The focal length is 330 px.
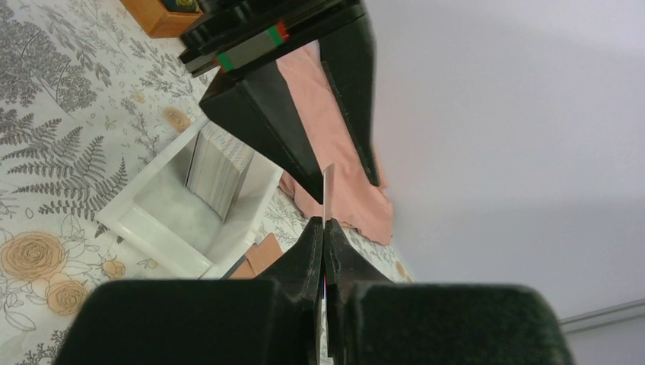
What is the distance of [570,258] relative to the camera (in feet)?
2.266

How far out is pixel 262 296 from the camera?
0.109 feet

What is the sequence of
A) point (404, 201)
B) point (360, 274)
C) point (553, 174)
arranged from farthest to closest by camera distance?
point (404, 201) > point (553, 174) > point (360, 274)

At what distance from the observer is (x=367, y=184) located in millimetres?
720

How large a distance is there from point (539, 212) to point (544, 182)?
66 millimetres

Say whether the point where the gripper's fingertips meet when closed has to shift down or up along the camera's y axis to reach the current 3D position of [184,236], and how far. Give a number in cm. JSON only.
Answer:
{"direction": "down", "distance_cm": 3.7}

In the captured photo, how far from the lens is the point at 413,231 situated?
2.630 feet

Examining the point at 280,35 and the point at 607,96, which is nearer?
the point at 280,35

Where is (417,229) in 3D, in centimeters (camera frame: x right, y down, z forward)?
(22.3, 10.4, 79.5)

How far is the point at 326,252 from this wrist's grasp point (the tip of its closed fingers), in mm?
47

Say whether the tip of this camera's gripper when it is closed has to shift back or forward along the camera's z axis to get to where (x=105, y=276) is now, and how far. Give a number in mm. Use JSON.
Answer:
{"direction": "forward", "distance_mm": 133}

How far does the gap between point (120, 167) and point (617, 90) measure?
0.774 meters

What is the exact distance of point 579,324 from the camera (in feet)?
2.334

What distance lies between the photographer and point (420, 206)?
2.541 feet

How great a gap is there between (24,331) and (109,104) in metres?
0.242

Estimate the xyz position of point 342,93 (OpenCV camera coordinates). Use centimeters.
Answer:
(0.7, -3.9, 14.0)

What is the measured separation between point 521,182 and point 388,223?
29.0 centimetres

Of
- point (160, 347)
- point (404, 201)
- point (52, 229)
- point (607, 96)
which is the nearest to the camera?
point (160, 347)

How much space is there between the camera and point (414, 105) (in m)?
0.700

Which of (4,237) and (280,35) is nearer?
(280,35)

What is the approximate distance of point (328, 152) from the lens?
0.681 metres

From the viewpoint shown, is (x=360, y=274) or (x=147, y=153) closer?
(x=360, y=274)

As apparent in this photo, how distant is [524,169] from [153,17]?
27.93 inches

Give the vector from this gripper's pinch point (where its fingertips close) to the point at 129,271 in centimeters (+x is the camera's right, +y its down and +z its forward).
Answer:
(-18.0, 6.0, 15.2)

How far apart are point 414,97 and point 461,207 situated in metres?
0.268

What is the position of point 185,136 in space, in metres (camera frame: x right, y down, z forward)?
(-0.141, -0.050, 0.330)

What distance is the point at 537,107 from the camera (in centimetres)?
62.0
